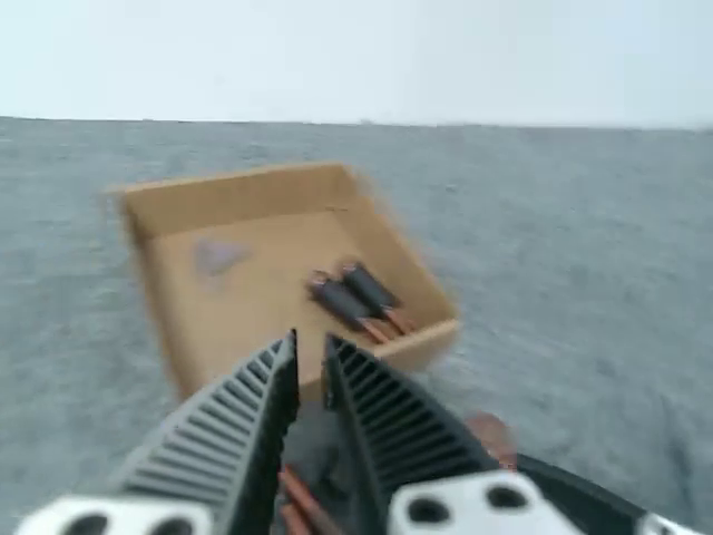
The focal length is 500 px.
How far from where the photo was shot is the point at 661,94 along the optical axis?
0.528 meters

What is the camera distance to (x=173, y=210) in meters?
0.308

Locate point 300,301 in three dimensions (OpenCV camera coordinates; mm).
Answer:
(-33, 18, 300)

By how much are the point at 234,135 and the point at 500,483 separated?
373 millimetres

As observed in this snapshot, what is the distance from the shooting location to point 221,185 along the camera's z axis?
310 mm

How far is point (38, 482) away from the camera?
0.680 ft

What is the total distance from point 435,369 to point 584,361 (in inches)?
3.48

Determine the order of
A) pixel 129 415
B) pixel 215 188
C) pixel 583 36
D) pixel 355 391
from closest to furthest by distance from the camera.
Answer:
pixel 355 391
pixel 129 415
pixel 215 188
pixel 583 36

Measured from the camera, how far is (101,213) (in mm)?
305

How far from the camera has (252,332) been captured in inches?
11.10

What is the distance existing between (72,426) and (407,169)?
0.907ft

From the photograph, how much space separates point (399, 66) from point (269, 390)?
1.334ft

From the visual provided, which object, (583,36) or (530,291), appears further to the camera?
(583,36)

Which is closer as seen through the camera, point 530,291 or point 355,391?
point 355,391

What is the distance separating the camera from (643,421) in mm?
269

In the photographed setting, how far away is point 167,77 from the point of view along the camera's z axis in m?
0.411

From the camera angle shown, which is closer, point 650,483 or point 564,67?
point 650,483

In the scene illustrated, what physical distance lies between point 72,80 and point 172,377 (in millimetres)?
285

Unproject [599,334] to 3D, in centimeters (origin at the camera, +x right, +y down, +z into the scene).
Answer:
(14.7, 3.8, 30.3)

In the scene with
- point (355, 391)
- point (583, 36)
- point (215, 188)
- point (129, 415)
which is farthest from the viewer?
point (583, 36)

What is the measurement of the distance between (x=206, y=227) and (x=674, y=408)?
11.58 inches

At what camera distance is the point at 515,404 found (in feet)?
0.871

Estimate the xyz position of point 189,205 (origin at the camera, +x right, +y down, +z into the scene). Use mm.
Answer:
(-102, -41, 310)
